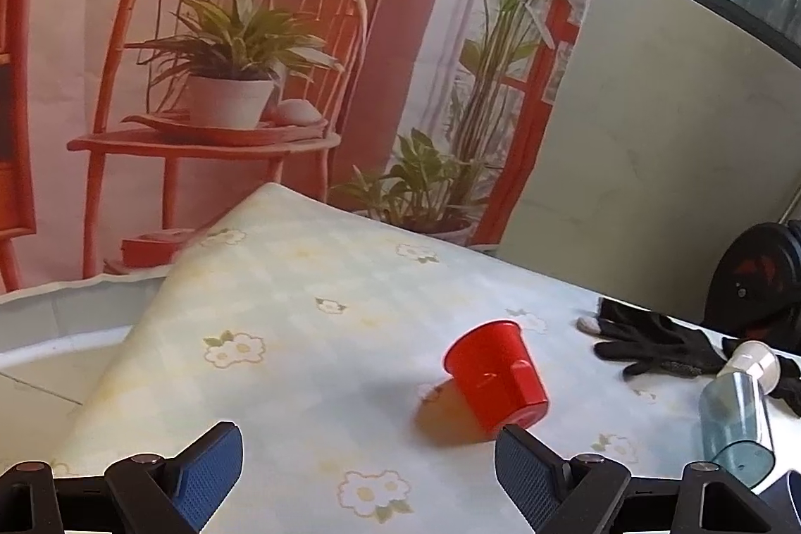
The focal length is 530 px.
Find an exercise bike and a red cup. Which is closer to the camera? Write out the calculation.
Exercise bike: pixel (777, 287), depth ≈ 111.0 cm
Red cup: pixel (491, 367), depth ≈ 35.8 cm
Depths: 35.8 < 111.0
Closer to the camera: red cup
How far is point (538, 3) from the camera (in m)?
0.89
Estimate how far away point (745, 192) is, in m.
1.34
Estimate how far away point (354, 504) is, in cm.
29.9
